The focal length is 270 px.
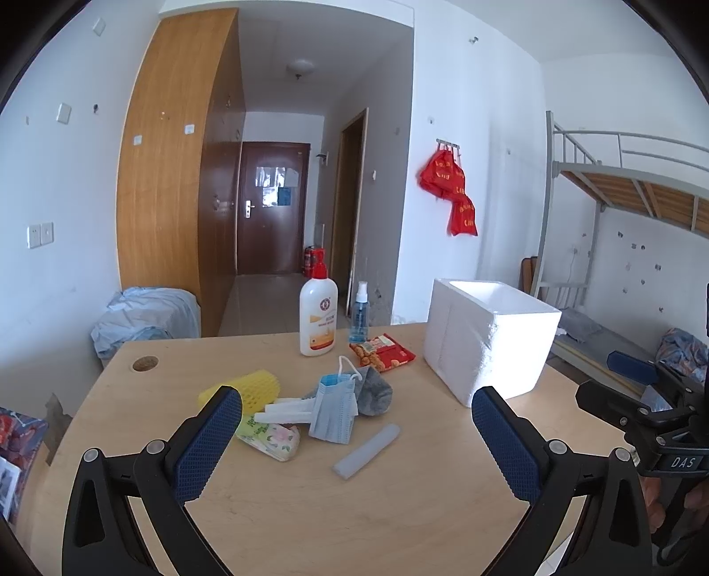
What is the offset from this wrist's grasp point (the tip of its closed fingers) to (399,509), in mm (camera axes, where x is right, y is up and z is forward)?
(45, -172, 92)

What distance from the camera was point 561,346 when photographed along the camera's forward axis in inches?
48.86

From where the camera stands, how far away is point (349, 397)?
30.4 centimetres

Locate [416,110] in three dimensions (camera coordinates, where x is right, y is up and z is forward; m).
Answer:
(0.396, 1.299, 1.414)

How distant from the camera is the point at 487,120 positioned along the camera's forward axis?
1.582m

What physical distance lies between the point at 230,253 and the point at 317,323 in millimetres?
3000

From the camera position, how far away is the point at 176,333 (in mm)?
1149

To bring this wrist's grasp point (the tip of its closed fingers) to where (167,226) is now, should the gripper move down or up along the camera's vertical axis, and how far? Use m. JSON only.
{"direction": "up", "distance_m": 0.522}

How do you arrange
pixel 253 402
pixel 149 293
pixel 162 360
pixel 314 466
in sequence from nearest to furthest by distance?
pixel 314 466 → pixel 253 402 → pixel 162 360 → pixel 149 293

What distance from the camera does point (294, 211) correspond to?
385.5 cm

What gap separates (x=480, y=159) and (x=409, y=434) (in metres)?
2.065

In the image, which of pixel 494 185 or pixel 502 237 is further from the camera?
pixel 502 237

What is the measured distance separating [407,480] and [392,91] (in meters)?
2.282

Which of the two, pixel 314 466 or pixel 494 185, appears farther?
pixel 494 185

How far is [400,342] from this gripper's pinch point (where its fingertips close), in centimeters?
47.5

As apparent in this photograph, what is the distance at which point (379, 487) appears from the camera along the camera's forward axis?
0.251 meters

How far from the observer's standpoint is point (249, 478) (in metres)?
0.241

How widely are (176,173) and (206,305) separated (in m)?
0.916

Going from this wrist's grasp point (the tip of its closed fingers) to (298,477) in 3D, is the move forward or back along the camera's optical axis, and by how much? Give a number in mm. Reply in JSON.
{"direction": "forward", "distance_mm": 125}

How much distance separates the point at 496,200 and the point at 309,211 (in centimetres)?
283.7

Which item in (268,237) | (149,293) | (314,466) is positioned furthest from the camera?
(268,237)

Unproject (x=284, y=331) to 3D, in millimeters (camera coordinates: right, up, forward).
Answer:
(-613, -198, 2280)

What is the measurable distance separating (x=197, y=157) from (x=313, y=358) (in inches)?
57.29

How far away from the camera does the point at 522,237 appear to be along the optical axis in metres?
2.098

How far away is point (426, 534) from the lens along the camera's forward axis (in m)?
0.192

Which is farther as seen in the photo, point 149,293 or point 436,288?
point 149,293

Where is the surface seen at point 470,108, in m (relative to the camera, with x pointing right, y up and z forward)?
(0.854, 1.496, 1.505)
